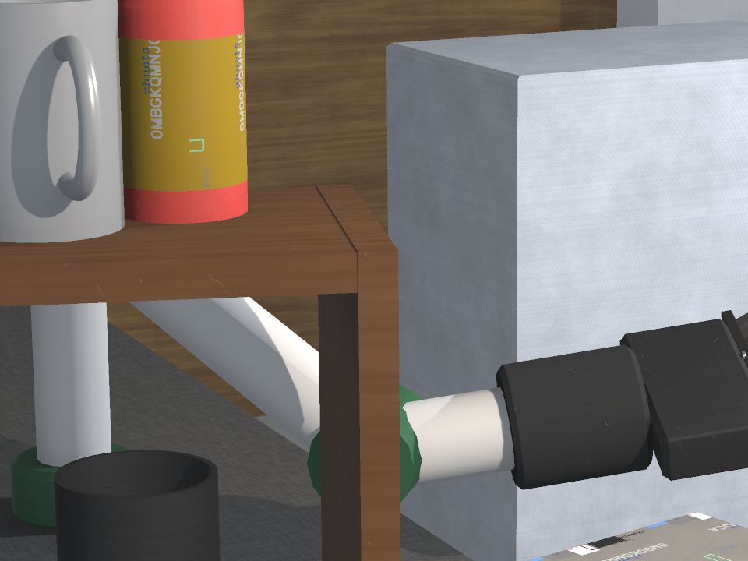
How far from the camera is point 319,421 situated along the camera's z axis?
1.28 metres

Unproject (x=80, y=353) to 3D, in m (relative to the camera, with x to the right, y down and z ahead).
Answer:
(-0.167, 0.042, 1.412)

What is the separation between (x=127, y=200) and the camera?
3.738ft

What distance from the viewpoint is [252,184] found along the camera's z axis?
172.37 inches

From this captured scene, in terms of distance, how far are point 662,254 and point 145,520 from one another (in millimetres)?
1288

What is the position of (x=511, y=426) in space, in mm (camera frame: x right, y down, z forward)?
(70, 75, 1265)

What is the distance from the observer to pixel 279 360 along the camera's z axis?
4.249 feet

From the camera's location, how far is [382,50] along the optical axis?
4423 millimetres

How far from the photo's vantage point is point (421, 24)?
4442 mm

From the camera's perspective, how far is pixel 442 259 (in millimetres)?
2400

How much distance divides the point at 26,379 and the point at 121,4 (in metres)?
0.68

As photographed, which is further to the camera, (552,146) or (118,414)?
(552,146)

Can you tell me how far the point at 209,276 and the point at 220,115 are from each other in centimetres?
10.1

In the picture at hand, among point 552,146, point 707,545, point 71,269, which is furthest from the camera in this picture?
point 552,146

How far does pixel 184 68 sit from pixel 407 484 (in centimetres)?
26.7

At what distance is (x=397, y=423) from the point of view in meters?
1.08

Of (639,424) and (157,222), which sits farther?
(639,424)

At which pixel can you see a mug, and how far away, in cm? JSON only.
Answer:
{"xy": [60, 121], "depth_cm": 108.1}
